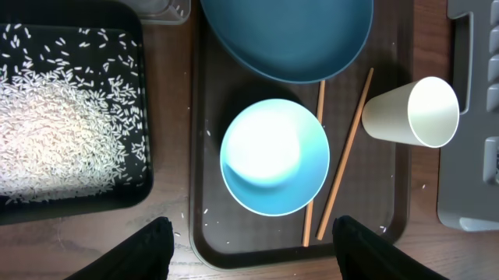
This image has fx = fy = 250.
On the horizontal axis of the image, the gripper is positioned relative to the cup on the left.
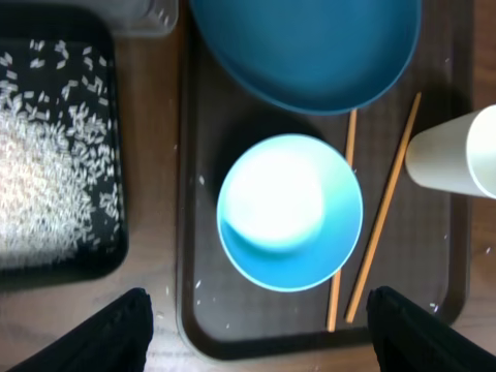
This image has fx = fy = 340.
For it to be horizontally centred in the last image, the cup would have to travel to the left.
